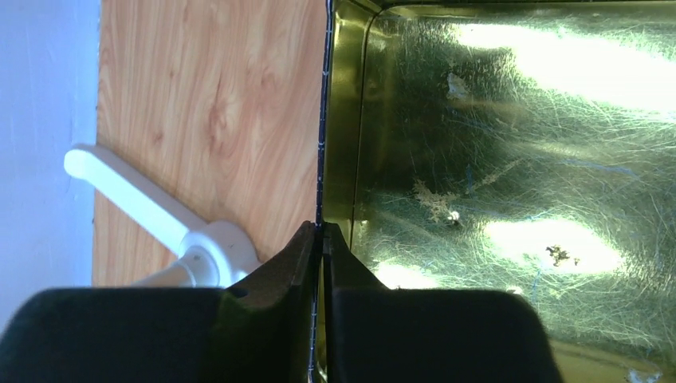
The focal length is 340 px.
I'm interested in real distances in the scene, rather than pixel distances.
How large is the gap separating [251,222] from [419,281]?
130 millimetres

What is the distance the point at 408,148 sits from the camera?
16.7 centimetres

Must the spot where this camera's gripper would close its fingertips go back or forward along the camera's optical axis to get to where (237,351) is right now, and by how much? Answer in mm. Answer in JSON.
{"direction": "back", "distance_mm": 104}

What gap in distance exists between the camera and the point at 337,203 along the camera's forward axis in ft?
0.56

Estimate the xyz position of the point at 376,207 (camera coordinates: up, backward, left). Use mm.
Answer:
(-10, -182, -22)

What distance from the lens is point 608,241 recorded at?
142mm

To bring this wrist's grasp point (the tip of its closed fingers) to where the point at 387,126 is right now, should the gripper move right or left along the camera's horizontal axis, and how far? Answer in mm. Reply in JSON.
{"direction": "right", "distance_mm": 32}

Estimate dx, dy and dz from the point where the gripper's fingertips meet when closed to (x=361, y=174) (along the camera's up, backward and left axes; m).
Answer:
(0.028, -0.032, -0.020)

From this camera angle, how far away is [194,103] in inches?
9.97

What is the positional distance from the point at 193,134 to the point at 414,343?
0.26 m

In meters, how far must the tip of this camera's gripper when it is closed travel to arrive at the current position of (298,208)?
0.08

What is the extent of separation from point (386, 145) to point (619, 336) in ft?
0.43

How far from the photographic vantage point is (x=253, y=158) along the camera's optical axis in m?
0.24

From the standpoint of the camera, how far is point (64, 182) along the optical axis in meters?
0.35

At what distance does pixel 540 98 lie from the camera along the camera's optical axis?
0.14m

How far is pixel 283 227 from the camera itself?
238 mm

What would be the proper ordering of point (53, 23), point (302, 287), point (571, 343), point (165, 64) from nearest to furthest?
point (302, 287) → point (571, 343) → point (165, 64) → point (53, 23)

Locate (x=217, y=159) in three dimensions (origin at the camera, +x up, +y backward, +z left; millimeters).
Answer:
(22, -255, 87)

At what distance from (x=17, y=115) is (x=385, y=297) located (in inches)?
15.34

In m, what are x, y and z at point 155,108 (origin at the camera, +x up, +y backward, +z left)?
(0.066, -0.278, 0.147)

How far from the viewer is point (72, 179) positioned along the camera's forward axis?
35.9 cm

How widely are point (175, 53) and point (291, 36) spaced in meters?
0.11

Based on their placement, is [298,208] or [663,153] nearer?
[663,153]

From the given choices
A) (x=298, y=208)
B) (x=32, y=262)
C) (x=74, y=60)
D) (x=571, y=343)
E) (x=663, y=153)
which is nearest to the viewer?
(x=663, y=153)

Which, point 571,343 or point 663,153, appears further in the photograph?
point 571,343

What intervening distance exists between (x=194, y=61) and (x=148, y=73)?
0.184 feet

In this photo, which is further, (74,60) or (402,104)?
(74,60)
